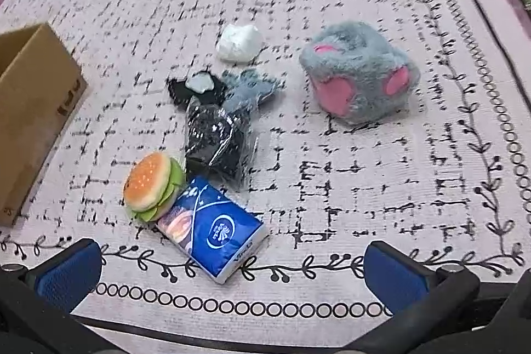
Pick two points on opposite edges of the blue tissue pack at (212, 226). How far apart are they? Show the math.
True span ≈ 5.1 cm
Edges: (187, 254), (234, 202)
Span in pixels = sqrt((234 - 187)^2 + (254 - 202)^2) = 70 px
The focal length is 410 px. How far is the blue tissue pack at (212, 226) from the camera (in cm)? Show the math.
Depth = focal length * true span / span in pixels = 410 * 5.1 / 70 = 29.9 cm
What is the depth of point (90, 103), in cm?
44.0
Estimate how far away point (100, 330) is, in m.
0.277
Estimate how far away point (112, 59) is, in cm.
50.1
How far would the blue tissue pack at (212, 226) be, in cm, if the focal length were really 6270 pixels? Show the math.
Depth = focal length * true span / span in pixels = 6270 * 5.1 / 70 = 456.8 cm
